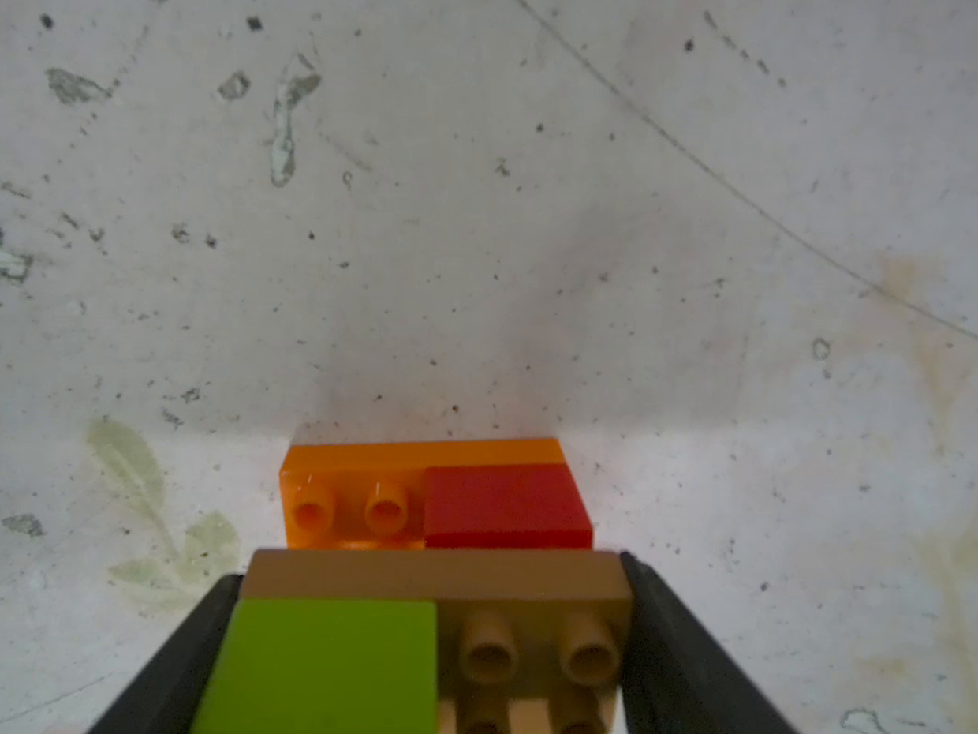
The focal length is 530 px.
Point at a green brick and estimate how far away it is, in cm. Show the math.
Position in the image: (326, 667)
Edges: (213, 669), (435, 673)
Span in the image = √((435 - 213)² + (673 - 669)²) = 222 px
True span ≈ 3.1 cm
Distance = focal length × true span / span in the image = 530 × 3.1 / 222 = 7.4 cm
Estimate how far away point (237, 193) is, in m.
0.109
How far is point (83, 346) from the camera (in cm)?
11.8
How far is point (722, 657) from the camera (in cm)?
7.1
